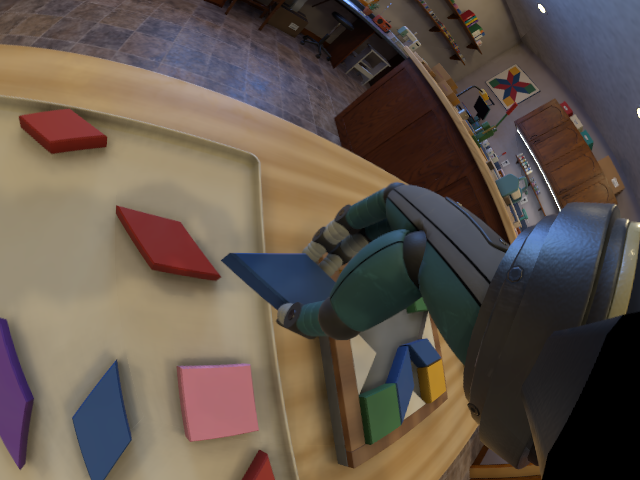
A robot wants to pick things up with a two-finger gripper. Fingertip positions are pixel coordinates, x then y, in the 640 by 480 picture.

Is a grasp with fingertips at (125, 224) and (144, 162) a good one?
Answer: No

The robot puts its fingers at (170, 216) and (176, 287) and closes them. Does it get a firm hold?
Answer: Yes

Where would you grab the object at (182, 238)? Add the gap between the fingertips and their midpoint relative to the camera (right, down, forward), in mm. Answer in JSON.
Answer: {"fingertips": [[159, 287], [170, 213]], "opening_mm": 60, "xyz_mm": [-114, 6, 168]}

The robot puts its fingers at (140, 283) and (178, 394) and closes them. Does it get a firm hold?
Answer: No

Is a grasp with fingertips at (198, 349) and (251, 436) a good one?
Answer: Yes

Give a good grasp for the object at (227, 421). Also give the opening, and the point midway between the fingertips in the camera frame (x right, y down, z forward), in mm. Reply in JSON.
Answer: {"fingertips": [[163, 402], [260, 394]], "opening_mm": 74, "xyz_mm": [-73, 111, 148]}

